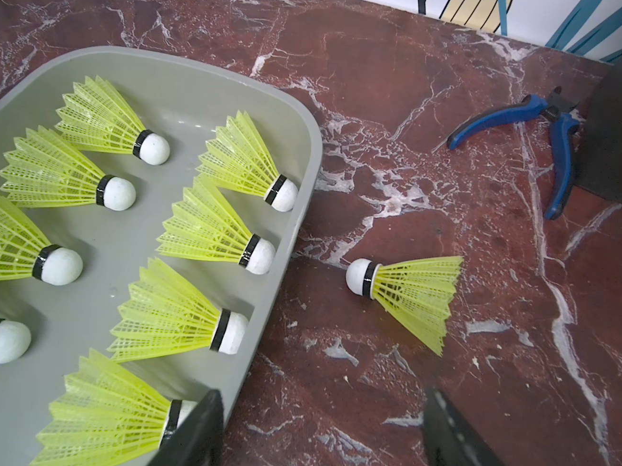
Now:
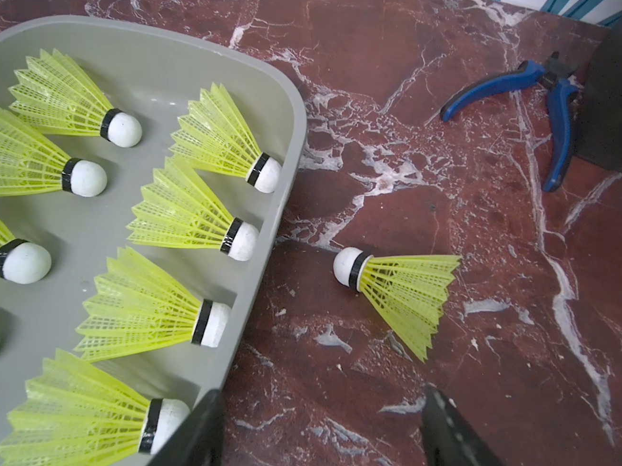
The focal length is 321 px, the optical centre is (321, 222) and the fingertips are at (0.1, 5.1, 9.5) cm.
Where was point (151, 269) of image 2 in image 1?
[176, 279]
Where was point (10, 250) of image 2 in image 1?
[48, 254]
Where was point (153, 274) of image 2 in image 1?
[178, 283]
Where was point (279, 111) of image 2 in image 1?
[297, 137]
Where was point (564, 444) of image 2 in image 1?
[561, 464]
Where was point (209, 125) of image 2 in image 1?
[233, 148]
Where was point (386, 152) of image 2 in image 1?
[395, 176]
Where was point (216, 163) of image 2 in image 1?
[238, 183]
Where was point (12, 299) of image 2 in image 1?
[42, 299]
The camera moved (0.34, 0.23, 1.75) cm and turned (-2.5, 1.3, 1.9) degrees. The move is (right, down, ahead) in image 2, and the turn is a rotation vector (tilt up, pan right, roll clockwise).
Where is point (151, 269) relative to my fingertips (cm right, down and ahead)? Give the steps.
In image 1: (176, 279)
Lens distortion: small
Without the rotation = (176, 279) rotated by (2.5, -1.3, -1.9) degrees = (170, 270)
Parallax in x = 170 - 151 = 19 px
Pixels from centre = 170 - 321 = -151 px
Depth = (focal length · move right - pixels from centre · move ahead) / parallax = (321 · 0.34 - (-151) · 1.75) / 19 = (109.14 - (-264.25)) / 19 = 373.39 / 19 = 19.7 cm
Right of the camera ≈ -10.5 cm
Down from the camera ≈ 2.7 cm
From the fingertips = (right, down, depth) - fingertips = (-10.5, 2.7, 19.7) - (0.1, 5.1, 9.5) = (-10.6, -2.4, 10.2) cm
If I closed now, would that point be between the fingertips? no
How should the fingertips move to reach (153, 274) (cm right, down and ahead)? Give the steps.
In image 1: (178, 283)
Lens distortion: small
Without the rotation = (178, 283) rotated by (2.5, -1.3, -1.9) degrees = (172, 274)
Parallax in x = 172 - 153 = 19 px
Pixels from centre = 172 - 321 = -149 px
Depth = (focal length · move right - pixels from centre · move ahead) / parallax = (321 · 0.34 - (-149) · 1.75) / 19 = (109.14 - (-260.75)) / 19 = 369.89 / 19 = 19.5 cm
Right of the camera ≈ -10.2 cm
Down from the camera ≈ 2.9 cm
From the fingertips = (right, down, depth) - fingertips = (-10.2, 2.9, 19.5) - (0.1, 5.1, 9.5) = (-10.3, -2.2, 10.0) cm
If I closed now, would that point be between the fingertips? no
